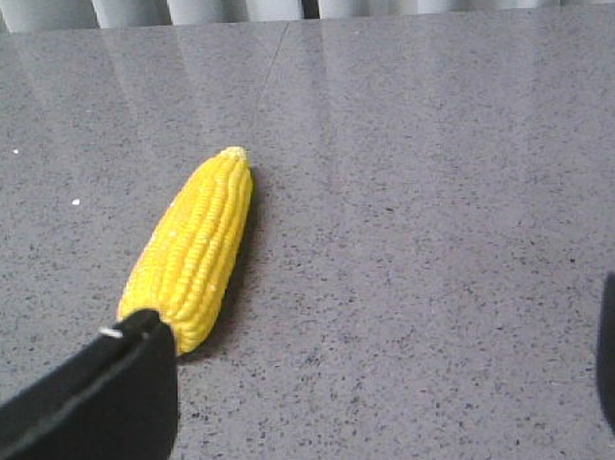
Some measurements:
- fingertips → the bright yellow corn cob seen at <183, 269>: 26 cm
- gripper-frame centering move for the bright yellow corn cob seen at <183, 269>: left by 11 cm and down by 10 cm
